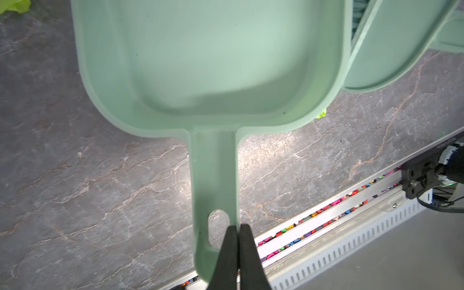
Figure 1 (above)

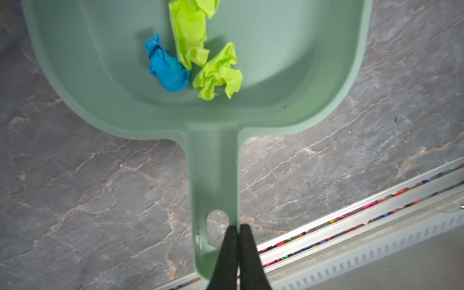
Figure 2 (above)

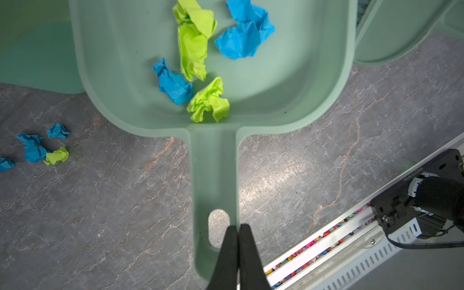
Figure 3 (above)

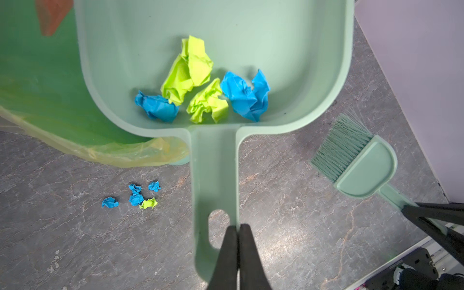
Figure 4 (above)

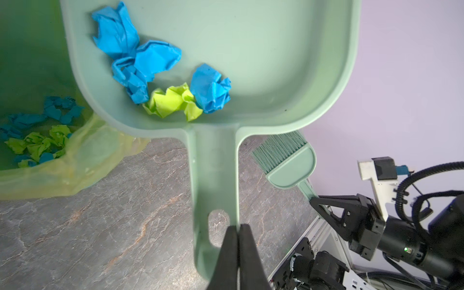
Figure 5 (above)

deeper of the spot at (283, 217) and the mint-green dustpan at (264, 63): The spot at (283, 217).
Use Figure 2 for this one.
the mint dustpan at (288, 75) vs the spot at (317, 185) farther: The spot at (317, 185).
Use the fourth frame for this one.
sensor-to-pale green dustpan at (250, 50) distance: 12.3 cm.
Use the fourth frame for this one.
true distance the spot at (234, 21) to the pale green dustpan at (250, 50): 2.2 cm.
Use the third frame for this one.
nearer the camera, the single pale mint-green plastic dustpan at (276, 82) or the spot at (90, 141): The single pale mint-green plastic dustpan at (276, 82).
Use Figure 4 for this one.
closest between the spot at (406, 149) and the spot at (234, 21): The spot at (234, 21).
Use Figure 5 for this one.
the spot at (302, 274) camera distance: 46.6 cm.
